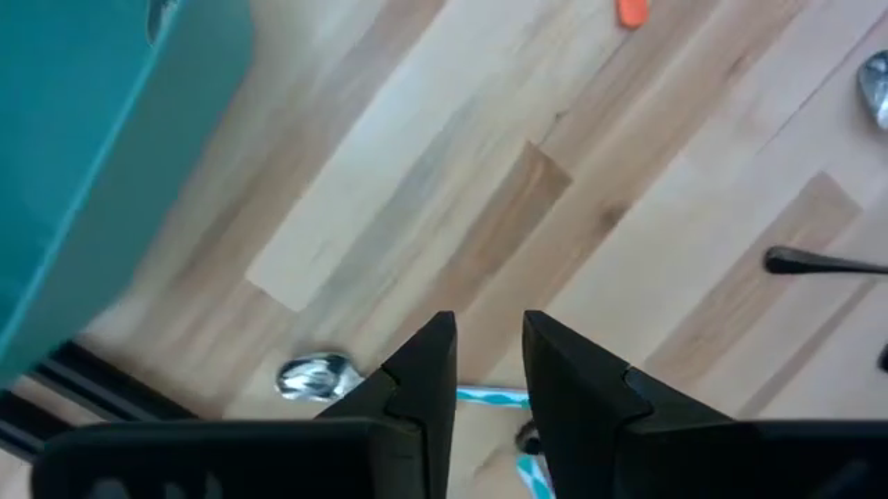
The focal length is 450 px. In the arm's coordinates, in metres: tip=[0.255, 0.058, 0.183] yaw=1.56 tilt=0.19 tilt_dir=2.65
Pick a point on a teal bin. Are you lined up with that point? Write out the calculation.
Teal bin: at (125, 68)
Spot straight below the gripper: (439, 230)
Gap right in the image ≈ -0.183 m
Gap up in the image ≈ 0.098 m
Image right, in the arm's axes = (cos(yaw), sin(yaw)) = (cos(1.56), sin(1.56)) = (0.011, 1.000)
Image up, in the arm's axes = (-sin(yaw), cos(yaw)) = (-1.000, 0.011)
Move = gap right * image right + gap up * image up = -0.183 * (0.011, 1.000) + 0.098 * (-1.000, 0.011) = (-0.100, -0.182) m
New position = tip + move = (0.255, 0.058) + (-0.100, -0.182) = (0.155, -0.124) m
Length of the move = sqrt((-0.100)^2 + (-0.182)^2) = 0.208 m
Lined up (within 0.02 m)? 0.208 >= 0.02, so no
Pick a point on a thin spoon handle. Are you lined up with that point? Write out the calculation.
Thin spoon handle: at (787, 261)
Spot straight below the gripper: (439, 230)
Gap right in the image ≈ 0.245 m
Gap up in the image ≈ -0.023 m
Image right, in the arm's axes = (cos(yaw), sin(yaw)) = (cos(1.56), sin(1.56)) = (0.011, 1.000)
Image up, in the arm's axes = (-sin(yaw), cos(yaw)) = (-1.000, 0.011)
Move = gap right * image right + gap up * image up = 0.245 * (0.011, 1.000) + (-0.023) * (-1.000, 0.011) = (0.026, 0.245) m
New position = tip + move = (0.255, 0.058) + (0.026, 0.245) = (0.281, 0.303) m
Length of the move = sqrt(0.026^2 + 0.245^2) = 0.246 m
Lined up (within 0.02 m)? 0.246 >= 0.02, so no
